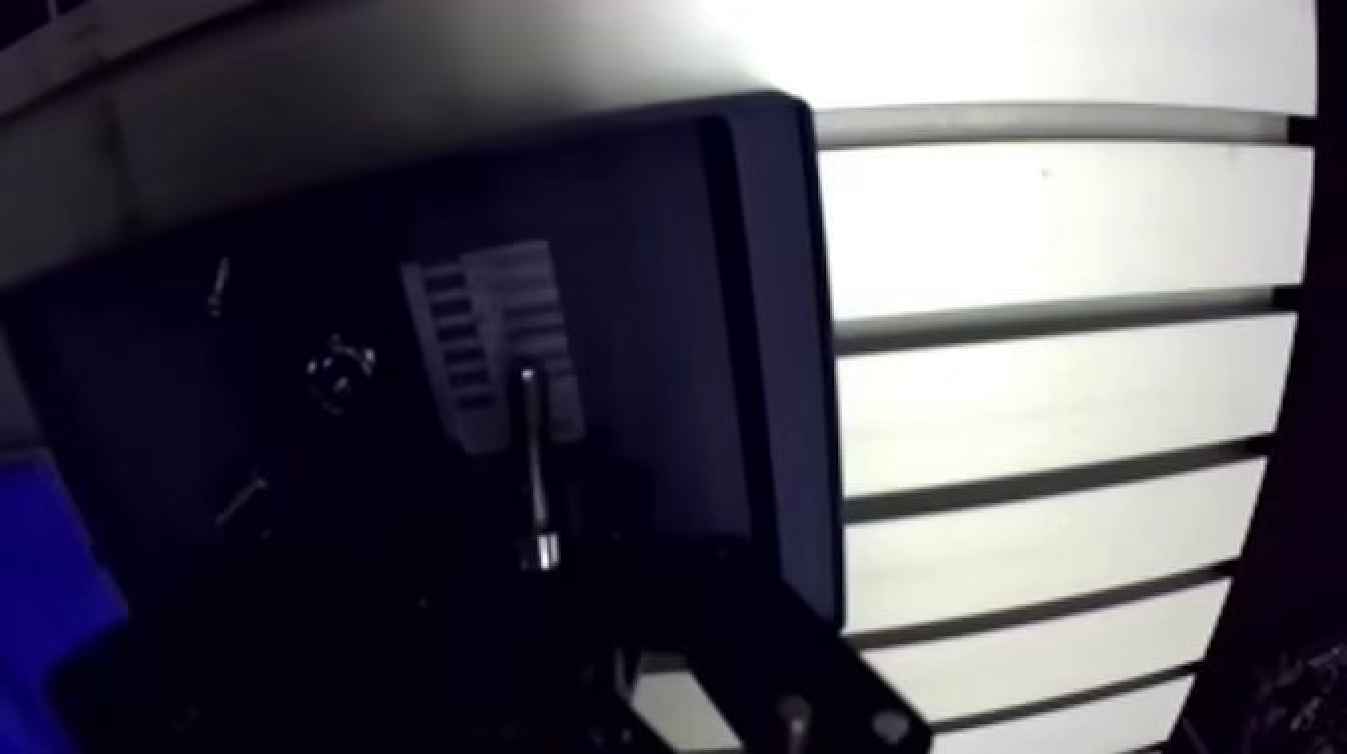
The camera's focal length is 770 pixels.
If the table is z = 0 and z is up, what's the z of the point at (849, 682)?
It's 0.099 meters up.

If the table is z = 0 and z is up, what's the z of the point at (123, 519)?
It's 0.018 meters up.

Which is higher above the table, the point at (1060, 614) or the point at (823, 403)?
The point at (823, 403) is higher.

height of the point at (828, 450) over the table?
It's 0.029 meters up.

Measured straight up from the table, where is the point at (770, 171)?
It's 0.028 meters up.

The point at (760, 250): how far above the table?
Its height is 0.028 meters.

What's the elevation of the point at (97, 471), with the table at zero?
It's 0.018 meters up.

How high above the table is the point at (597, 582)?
Its height is 0.075 meters.

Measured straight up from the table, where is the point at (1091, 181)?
Its height is 0.000 meters.

